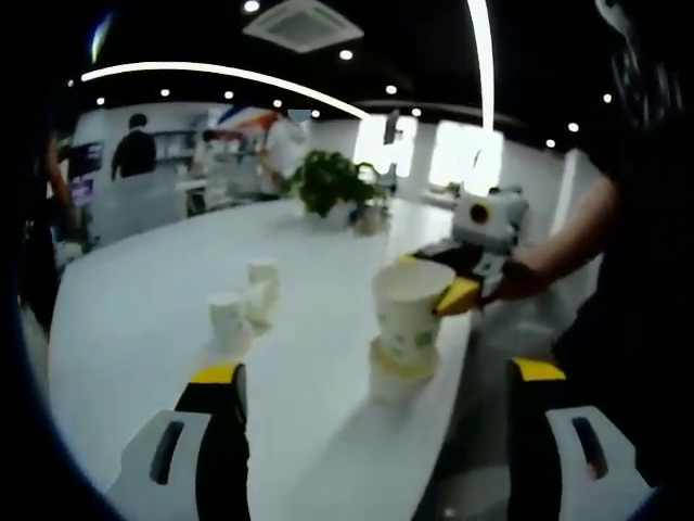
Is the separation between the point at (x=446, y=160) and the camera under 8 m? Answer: yes
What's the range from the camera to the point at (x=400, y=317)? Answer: 0.178 m
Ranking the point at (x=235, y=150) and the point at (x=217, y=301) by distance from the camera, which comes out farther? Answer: the point at (x=235, y=150)
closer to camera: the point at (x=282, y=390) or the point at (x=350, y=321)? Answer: the point at (x=282, y=390)
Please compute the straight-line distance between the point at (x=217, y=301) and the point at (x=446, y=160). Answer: 5.582 m
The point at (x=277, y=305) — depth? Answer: 0.403 m
